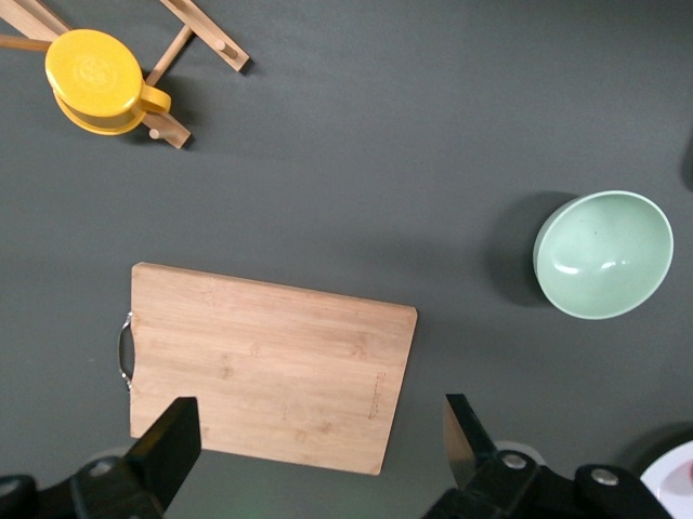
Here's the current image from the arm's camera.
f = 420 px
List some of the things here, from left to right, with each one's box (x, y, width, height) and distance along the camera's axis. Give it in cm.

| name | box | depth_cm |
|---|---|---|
| wooden rack | [0, 0, 249, 149] | 37.0 |
| yellow mug | [45, 29, 126, 106] | 33.5 |
| wooden cutting board | [131, 264, 286, 211] | 50.8 |
| light green bowl | [534, 190, 140, 129] | 46.2 |

